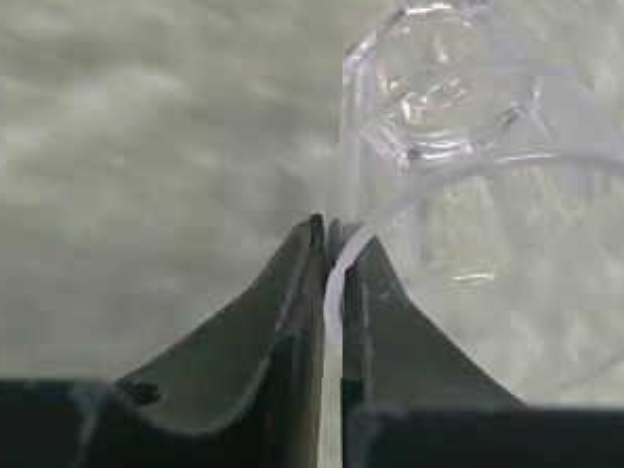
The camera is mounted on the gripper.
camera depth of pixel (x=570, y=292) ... 15.5 in
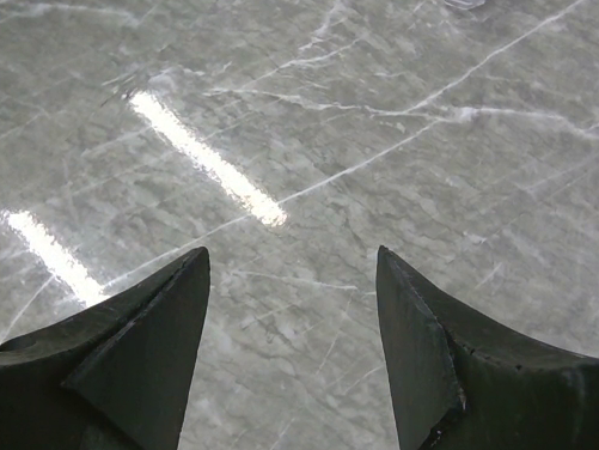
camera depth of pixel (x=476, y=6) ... 15.7 in
